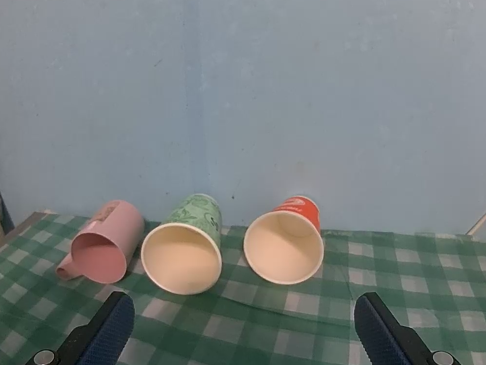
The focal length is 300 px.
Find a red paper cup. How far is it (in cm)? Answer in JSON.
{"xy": [282, 241], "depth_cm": 38.7}
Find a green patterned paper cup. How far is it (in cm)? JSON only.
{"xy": [180, 252], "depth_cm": 35.9}
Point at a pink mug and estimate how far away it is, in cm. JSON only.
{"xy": [99, 250], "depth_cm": 35.8}
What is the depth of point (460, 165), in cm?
34.3
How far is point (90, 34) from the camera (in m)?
0.34
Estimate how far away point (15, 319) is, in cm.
26.1
